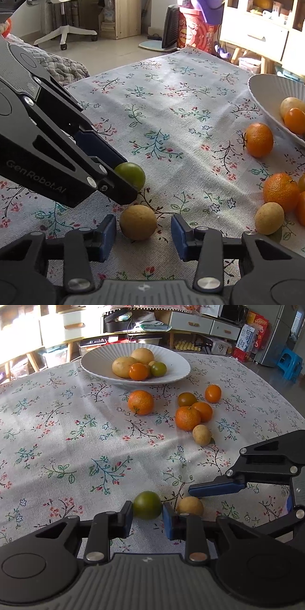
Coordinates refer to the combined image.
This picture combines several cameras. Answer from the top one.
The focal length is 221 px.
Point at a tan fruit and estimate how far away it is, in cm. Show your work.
Location: (138, 222)
Edge pixels: (138, 204), (138, 240)
Span in the image = 240 − 204 = 36 px
True span ≈ 2.6 cm
Depth = focal length × true span / span in the image = 221 × 2.6 / 36 = 16.0 cm
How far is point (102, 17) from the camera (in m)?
1.544
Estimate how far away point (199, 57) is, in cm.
42.0
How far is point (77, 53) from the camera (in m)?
1.381
